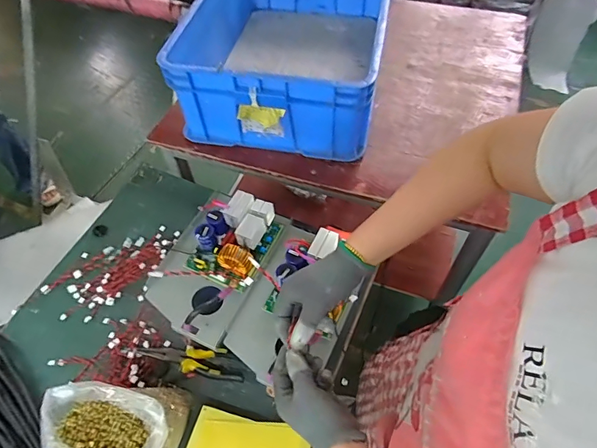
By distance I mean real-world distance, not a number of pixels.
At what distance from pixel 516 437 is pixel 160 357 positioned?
610mm

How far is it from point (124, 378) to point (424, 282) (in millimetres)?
828

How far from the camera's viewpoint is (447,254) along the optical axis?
1173 mm

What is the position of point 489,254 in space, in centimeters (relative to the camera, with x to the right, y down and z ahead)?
(37.5, 6.0, 81.4)

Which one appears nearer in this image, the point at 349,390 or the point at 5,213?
the point at 349,390

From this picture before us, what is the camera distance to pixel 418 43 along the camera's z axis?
3.823 feet

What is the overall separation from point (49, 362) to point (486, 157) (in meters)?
0.77

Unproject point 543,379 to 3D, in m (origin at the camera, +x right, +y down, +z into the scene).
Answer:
(0.149, 0.095, 0.252)

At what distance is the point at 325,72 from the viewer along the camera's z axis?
1112 mm

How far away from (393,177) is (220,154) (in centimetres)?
37.7

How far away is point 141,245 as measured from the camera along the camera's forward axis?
34.36 inches

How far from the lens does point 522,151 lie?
1.355 feet

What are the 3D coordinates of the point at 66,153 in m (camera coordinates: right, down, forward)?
(-1.149, -0.348, 2.056)

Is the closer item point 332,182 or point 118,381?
point 118,381

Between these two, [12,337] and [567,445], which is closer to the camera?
[567,445]

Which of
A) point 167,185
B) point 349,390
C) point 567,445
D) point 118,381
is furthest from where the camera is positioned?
point 349,390

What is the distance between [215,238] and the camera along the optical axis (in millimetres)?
761

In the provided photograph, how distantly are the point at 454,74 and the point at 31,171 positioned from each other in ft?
5.44

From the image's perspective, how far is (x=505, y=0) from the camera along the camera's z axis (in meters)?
2.06

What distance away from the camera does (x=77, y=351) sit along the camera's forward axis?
746 mm

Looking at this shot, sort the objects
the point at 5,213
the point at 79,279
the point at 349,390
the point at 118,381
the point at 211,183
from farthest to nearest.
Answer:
the point at 5,213, the point at 211,183, the point at 349,390, the point at 79,279, the point at 118,381

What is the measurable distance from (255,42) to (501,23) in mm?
708

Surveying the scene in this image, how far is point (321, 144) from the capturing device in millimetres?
878
